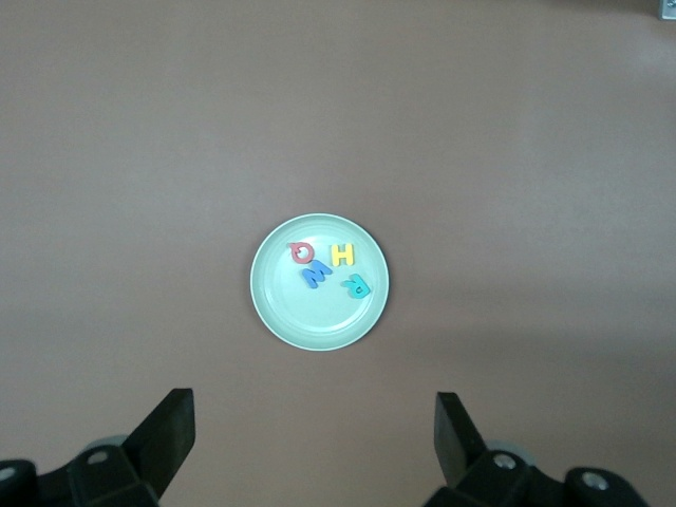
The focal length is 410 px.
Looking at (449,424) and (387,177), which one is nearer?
(449,424)

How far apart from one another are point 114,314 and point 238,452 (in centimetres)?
28.7

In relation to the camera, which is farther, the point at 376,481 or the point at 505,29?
the point at 376,481

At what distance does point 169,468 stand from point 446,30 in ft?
2.13

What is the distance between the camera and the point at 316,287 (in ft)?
2.01

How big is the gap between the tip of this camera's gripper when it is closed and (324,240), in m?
0.45

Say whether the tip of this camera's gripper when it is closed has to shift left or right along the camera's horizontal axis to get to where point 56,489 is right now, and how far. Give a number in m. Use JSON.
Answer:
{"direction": "left", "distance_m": 0.059}

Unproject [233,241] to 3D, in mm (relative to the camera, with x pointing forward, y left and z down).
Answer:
(617, 162, -25)

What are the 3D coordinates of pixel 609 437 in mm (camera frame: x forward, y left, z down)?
(624, -414, 277)

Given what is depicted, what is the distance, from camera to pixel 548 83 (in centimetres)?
59.7

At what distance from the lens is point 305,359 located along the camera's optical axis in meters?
0.62

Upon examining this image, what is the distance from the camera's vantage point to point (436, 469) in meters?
0.63

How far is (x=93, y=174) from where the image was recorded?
0.61 meters

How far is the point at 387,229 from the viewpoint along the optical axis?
612mm

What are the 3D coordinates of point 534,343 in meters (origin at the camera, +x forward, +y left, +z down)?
(0.618, -0.294, 0.130)

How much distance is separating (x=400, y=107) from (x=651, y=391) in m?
0.57

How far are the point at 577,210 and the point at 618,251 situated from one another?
8.9 centimetres

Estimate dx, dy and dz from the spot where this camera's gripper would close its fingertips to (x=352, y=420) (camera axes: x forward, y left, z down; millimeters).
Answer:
(465, -27, 189)

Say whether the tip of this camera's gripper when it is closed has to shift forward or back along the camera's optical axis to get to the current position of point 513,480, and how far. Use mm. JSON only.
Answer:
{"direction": "back", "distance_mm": 67}

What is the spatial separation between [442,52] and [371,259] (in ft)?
1.05

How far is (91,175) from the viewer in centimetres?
61.4

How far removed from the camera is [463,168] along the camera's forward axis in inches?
23.83

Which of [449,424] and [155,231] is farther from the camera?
[155,231]

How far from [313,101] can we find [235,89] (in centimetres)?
11.8

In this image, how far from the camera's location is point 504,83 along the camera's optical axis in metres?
0.60
